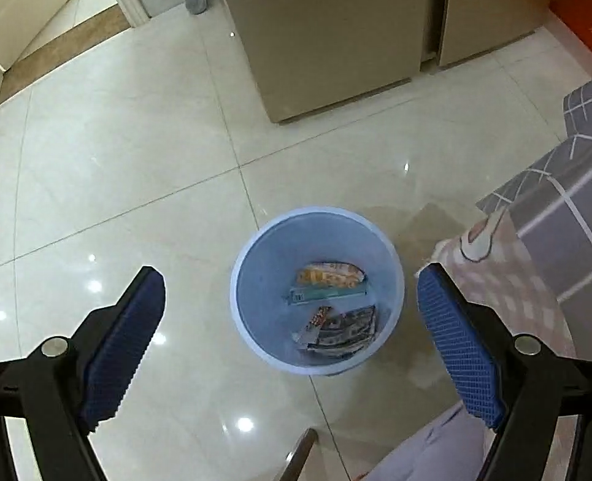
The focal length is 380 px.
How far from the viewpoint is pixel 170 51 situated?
108.9cm

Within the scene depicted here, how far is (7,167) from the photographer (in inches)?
42.11

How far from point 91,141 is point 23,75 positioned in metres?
0.75

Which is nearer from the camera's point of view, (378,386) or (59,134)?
(378,386)

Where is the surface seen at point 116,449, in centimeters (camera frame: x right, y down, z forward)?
(-40.8, 51.6, 72.4)

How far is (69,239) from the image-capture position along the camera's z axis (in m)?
0.92

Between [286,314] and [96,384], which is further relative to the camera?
[286,314]

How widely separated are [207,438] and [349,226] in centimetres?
54.0

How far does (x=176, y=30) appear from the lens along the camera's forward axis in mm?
1123

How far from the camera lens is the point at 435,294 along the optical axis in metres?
0.11

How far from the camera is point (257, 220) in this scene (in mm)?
851

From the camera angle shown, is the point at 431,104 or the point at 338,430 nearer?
the point at 338,430

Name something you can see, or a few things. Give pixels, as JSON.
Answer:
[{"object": "blue bin", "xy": [256, 233]}]

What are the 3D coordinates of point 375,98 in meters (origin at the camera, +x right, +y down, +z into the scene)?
(0.204, -0.357, 0.901)

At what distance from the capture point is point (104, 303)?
0.85 meters

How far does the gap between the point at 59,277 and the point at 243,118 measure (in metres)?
0.67

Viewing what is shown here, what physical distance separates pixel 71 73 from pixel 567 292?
61.37 inches

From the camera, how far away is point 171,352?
2.573 ft
